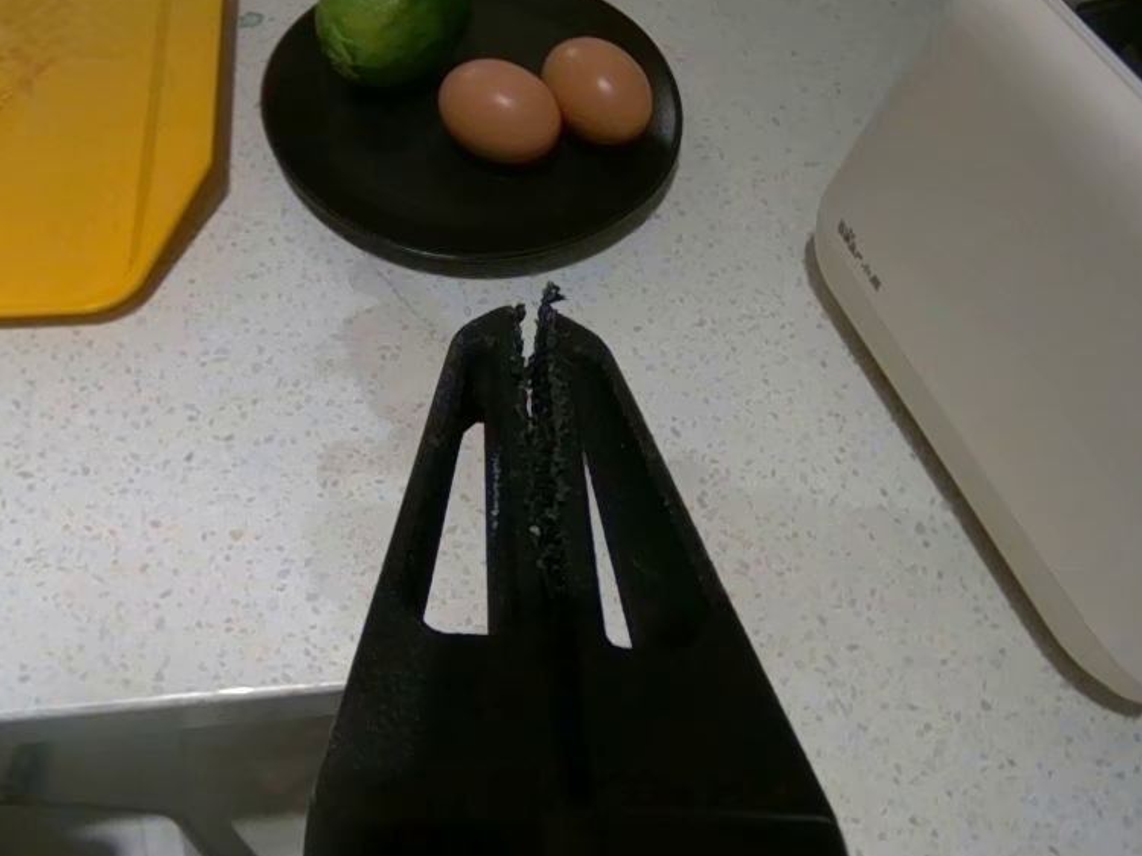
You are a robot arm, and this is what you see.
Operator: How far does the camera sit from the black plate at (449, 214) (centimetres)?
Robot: 45.2 cm
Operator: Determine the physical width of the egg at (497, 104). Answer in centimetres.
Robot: 5.8 cm
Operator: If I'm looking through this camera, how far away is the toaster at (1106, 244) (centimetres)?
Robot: 29.3 cm
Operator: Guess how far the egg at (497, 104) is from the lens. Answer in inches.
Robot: 17.3 in
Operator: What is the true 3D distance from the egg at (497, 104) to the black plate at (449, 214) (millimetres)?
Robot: 53 mm
